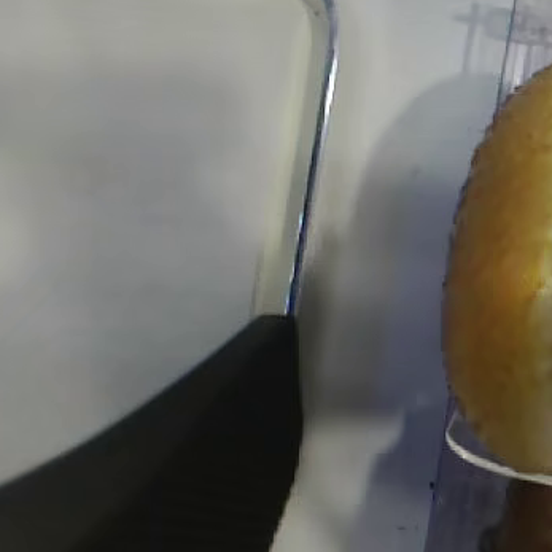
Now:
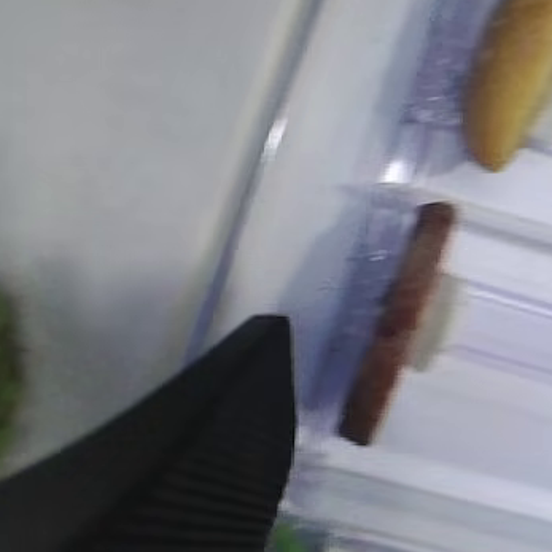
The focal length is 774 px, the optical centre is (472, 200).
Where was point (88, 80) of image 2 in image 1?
[28, 274]
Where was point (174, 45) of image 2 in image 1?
[126, 213]
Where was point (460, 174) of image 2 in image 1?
hidden
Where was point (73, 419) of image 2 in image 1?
out of view
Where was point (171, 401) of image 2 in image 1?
on the gripper
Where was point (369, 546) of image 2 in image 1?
out of view
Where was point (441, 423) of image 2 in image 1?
out of view
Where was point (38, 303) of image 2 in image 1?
out of view
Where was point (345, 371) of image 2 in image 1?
out of view
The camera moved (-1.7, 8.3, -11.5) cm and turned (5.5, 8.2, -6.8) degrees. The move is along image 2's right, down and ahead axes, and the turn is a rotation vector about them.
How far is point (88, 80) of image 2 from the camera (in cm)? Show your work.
Same point in image 1: (28, 274)
Lens distortion: small
Without the rotation = (28, 274) rotated by (-5.5, -8.2, 6.8) degrees = (-151, 295)
Disparity in x = -151 − 88 = -239 px
Pixels from centre = -151 − 472 = -623 px
Depth = (focal length × move right − pixels from centre × move ahead) / disparity = (774 × (-1.7) − (-623) × (-11.5)) / (-239) = (-1315.8 − 7164.5) / (-239) = -8480.3 / (-239) = 35.5 cm
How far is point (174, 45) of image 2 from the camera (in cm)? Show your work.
Same point in image 1: (126, 213)
Lens distortion: small
Without the rotation = (126, 213) rotated by (-5.5, -8.2, 6.8) degrees = (-22, 240)
Disparity in x = -22 − 174 = -196 px
Pixels from centre = -22 − 472 = -494 px
Depth = (focal length × move right − pixels from centre × move ahead) / disparity = (774 × (-1.7) − (-494) × (-11.5)) / (-196) = (-1315.8 − 5681) / (-196) = -6996.8 / (-196) = 35.7 cm
